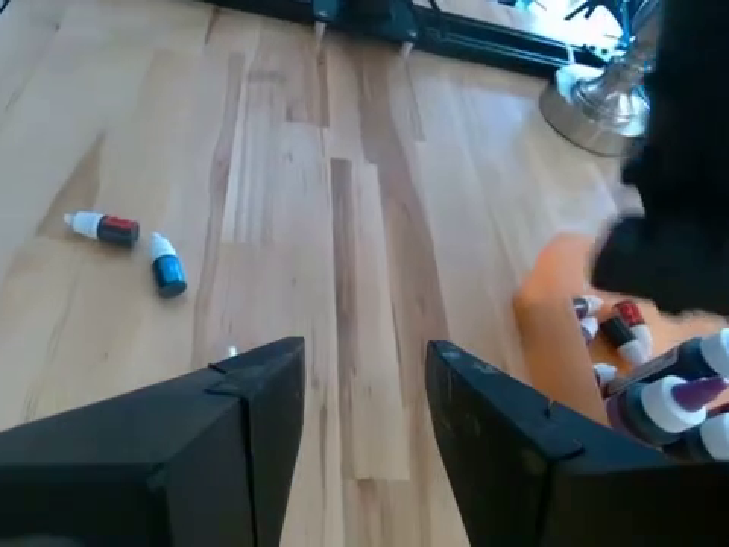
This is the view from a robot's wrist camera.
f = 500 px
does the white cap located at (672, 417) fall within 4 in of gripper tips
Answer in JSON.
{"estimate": false}

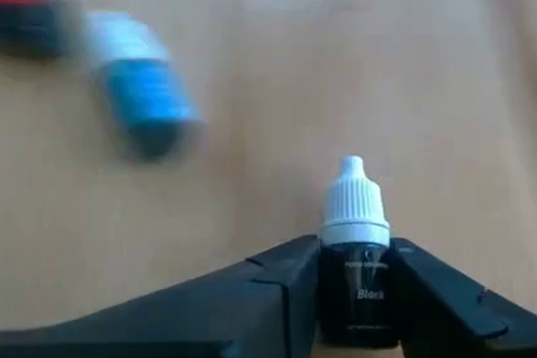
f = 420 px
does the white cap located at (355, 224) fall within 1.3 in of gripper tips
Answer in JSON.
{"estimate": true}

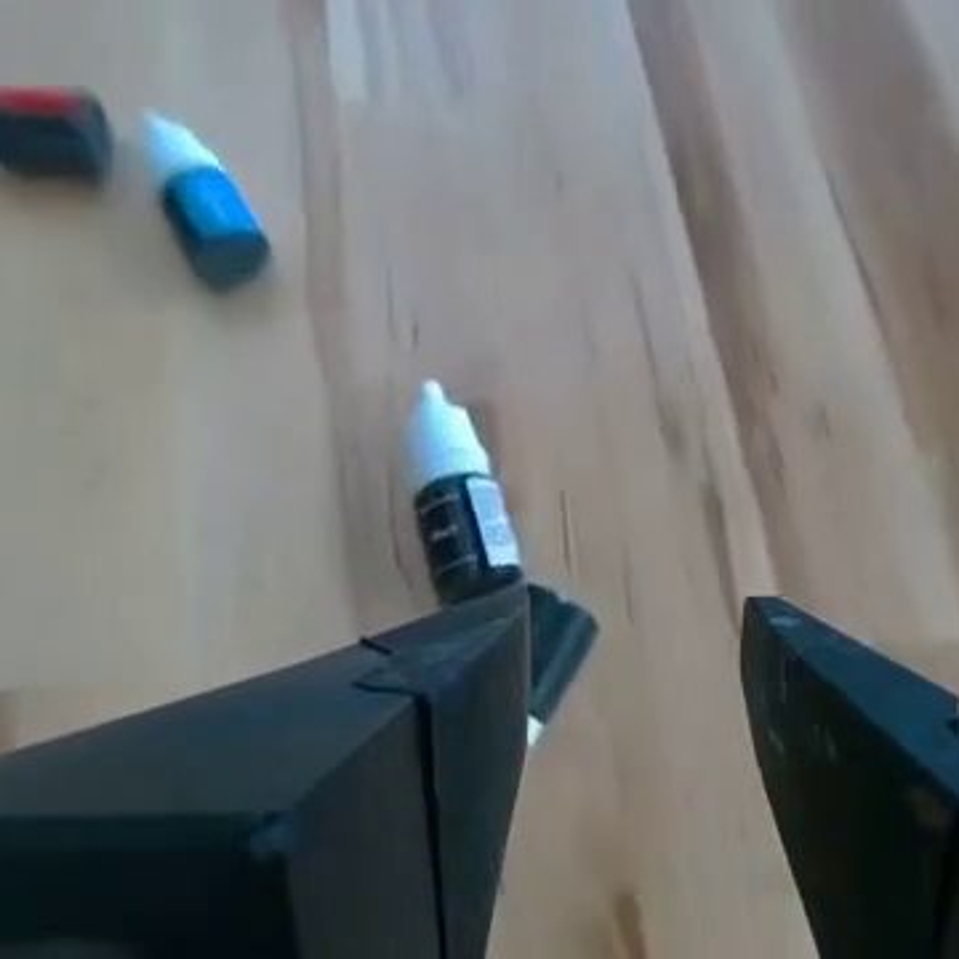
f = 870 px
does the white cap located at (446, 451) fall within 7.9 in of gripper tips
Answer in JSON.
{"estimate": true}

